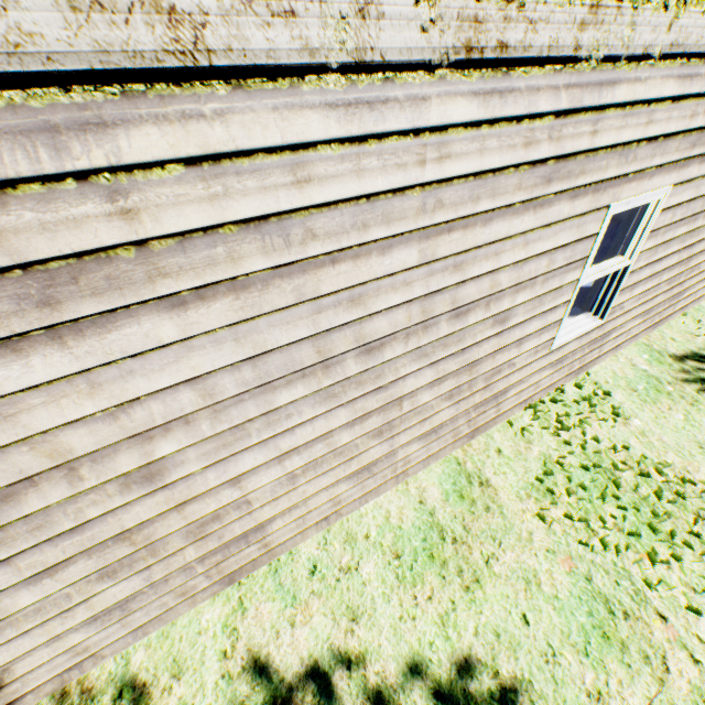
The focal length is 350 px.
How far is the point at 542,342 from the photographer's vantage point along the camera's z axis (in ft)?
12.4

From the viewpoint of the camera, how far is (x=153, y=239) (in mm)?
1381

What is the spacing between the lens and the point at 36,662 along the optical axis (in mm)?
2338

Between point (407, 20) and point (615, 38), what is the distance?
152cm

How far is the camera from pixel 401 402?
297 cm

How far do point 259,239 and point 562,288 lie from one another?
9.86ft

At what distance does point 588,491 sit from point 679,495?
88cm

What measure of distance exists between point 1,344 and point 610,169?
3857 mm

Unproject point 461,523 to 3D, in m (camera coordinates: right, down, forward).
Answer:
(1.07, 1.70, 3.49)

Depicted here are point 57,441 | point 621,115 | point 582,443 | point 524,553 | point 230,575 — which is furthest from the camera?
point 582,443

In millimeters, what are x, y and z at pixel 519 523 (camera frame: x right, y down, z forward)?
(1646, 1689, 3477)

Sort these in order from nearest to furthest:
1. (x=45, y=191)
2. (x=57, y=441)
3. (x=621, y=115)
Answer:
(x=45, y=191) → (x=57, y=441) → (x=621, y=115)

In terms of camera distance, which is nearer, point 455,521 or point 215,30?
point 215,30

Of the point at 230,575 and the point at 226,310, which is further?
the point at 230,575

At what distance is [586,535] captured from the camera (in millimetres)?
3371

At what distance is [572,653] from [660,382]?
3.92 m

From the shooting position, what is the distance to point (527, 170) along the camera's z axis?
7.41 feet

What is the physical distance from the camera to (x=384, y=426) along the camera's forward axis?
9.96ft

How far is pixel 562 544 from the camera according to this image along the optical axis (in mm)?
3316

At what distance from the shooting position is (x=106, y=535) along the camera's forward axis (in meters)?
2.06

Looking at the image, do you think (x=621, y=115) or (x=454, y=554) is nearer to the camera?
(x=621, y=115)

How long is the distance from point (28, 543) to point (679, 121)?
5309 millimetres

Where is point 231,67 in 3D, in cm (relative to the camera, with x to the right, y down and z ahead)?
(-42, -99, 122)
